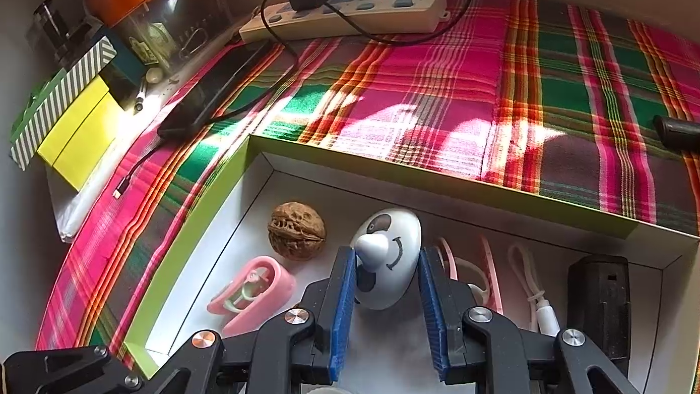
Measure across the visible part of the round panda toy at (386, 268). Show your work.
Actual span ≈ 4.2 cm
Edges: (386, 210), (386, 308)
Apparent span = 308 - 210 = 98 px
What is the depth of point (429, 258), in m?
0.112
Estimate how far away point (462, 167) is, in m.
0.168
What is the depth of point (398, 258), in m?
0.117
